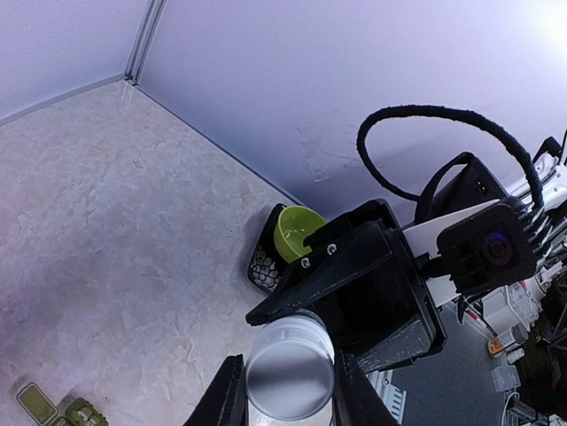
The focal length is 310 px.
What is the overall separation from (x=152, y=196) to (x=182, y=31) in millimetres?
411

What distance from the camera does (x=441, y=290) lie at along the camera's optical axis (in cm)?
16.5

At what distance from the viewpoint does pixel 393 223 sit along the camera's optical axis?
174 mm

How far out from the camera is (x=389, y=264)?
159mm

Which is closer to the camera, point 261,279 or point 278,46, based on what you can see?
point 261,279

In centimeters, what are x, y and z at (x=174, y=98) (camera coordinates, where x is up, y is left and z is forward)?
(28.4, 27.2, 70.4)

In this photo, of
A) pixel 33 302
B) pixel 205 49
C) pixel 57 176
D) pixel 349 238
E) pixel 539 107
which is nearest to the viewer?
pixel 349 238

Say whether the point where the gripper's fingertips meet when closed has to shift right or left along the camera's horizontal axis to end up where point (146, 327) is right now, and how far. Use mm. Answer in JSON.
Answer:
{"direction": "left", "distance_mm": 166}

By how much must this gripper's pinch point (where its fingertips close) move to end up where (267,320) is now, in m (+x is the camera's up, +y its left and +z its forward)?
(0.008, 0.008, 0.026)

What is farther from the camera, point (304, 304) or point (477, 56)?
point (477, 56)

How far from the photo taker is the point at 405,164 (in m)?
0.605

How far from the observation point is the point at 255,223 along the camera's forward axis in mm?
544

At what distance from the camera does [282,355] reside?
3.44 inches

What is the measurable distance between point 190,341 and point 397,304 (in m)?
0.283

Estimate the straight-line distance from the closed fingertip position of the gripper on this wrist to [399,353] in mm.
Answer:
67

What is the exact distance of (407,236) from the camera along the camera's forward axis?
0.177 meters

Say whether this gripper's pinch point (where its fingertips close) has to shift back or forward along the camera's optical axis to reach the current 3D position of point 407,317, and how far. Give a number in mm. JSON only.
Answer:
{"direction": "forward", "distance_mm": 54}

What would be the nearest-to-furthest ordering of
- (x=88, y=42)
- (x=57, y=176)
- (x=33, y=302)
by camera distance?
1. (x=33, y=302)
2. (x=57, y=176)
3. (x=88, y=42)

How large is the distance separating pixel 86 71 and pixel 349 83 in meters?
0.562

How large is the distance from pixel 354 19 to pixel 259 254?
45.1 centimetres

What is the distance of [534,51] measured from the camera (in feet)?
1.276

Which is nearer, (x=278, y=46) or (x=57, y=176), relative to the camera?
(x=57, y=176)

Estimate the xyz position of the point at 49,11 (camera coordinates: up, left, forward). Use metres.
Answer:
(0.345, 0.403, 0.348)

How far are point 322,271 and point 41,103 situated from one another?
647 millimetres

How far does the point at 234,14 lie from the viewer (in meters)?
0.553

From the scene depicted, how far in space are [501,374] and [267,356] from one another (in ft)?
2.678

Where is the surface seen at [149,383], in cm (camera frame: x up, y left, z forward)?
(-18.9, 15.0, 29.0)
